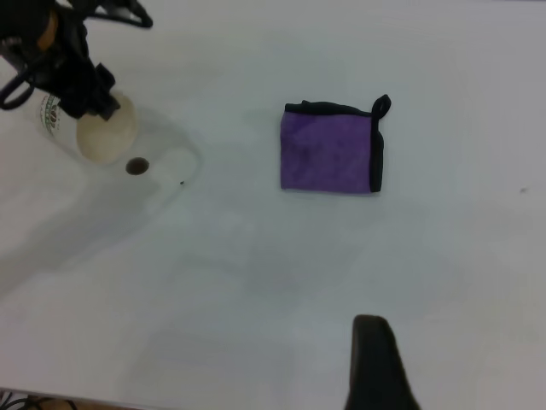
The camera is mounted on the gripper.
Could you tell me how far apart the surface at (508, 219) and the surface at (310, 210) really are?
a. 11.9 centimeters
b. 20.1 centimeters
b
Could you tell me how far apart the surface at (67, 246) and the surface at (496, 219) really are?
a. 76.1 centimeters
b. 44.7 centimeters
b
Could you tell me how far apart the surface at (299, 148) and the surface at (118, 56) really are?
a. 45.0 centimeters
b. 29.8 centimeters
b
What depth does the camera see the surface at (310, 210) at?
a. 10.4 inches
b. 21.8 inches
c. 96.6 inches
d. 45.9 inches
b
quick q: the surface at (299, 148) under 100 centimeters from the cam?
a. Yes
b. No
a
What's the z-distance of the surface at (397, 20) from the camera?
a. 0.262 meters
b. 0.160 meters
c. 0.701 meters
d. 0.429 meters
c
